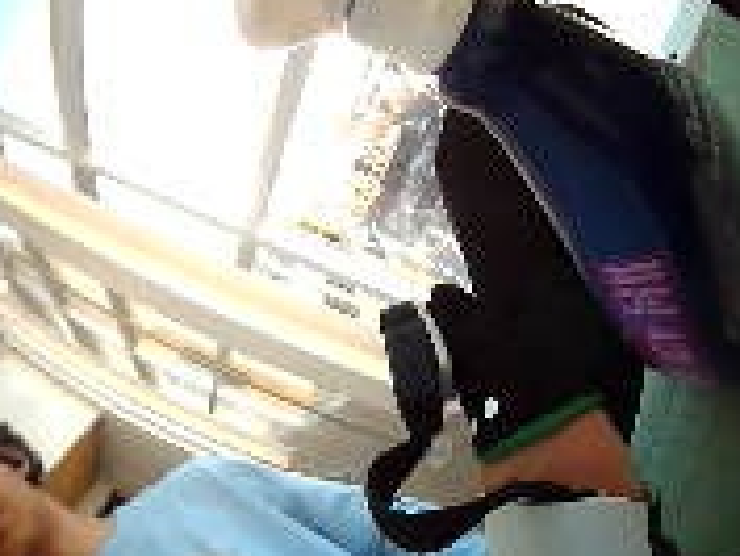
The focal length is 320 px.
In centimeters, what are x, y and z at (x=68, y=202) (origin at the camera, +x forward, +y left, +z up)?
(107.7, 139.3, 34.5)

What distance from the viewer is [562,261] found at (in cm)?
50.0

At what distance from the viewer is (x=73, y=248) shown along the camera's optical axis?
3.400 feet

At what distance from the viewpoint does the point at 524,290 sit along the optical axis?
0.528 metres

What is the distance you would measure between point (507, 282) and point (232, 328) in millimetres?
1058

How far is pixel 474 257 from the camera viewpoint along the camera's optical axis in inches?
22.78

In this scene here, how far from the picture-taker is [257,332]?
1.216 meters

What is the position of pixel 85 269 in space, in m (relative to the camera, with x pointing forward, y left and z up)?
(1.110, 1.270, 0.021)

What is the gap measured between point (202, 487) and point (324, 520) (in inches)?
6.57

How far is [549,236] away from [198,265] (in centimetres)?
128.7

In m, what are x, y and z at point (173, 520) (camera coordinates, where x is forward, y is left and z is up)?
(0.302, 0.231, -0.318)

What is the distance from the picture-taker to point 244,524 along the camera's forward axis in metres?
0.316

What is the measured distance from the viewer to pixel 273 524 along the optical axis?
0.325 m

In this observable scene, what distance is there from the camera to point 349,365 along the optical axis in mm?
1298

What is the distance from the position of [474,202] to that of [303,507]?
1.767ft

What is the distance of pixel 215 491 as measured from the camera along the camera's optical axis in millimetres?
347
